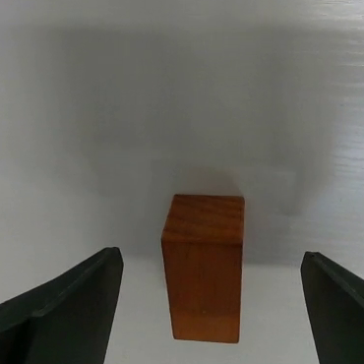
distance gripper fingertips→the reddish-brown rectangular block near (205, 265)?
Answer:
0.6 cm.
